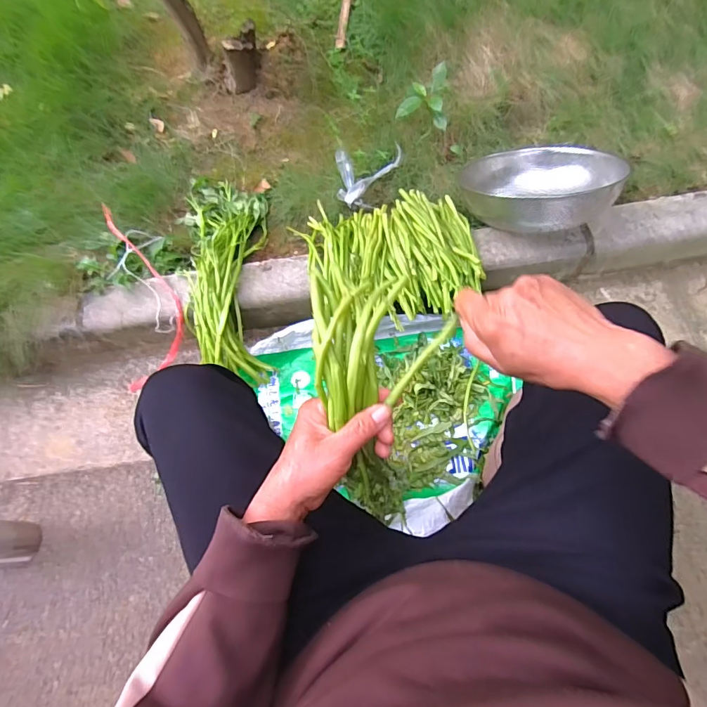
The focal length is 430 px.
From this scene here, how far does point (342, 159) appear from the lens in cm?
96.7

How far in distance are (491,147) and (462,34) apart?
0.408 m

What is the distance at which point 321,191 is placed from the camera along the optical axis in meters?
1.009

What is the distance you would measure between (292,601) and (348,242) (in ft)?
2.191

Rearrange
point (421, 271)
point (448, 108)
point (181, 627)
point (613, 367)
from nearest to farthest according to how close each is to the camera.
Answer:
point (613, 367) → point (181, 627) → point (421, 271) → point (448, 108)

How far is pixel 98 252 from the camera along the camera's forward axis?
3.174 feet

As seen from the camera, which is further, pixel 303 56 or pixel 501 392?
pixel 303 56

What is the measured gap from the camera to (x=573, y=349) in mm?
285

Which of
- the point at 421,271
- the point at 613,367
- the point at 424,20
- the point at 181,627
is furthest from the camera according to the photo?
the point at 424,20

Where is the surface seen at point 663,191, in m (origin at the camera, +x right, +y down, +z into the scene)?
(0.677, -0.354, 0.948)

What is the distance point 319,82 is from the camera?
119.8 cm

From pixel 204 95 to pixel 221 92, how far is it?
0.052m

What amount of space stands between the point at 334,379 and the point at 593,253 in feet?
2.577

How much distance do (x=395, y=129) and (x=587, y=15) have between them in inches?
26.04

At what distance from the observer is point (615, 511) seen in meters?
0.370

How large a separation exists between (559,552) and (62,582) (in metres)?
0.907

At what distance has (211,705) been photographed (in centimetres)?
27.8

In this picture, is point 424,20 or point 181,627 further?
point 424,20

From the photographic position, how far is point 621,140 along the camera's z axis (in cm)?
106.1

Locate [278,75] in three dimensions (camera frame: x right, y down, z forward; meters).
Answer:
(-0.214, -0.796, 1.243)

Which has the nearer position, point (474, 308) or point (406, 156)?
point (474, 308)

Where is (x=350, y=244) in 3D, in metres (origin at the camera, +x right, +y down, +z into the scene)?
(-0.006, -0.219, 0.869)

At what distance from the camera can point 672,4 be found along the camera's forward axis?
1.191 m
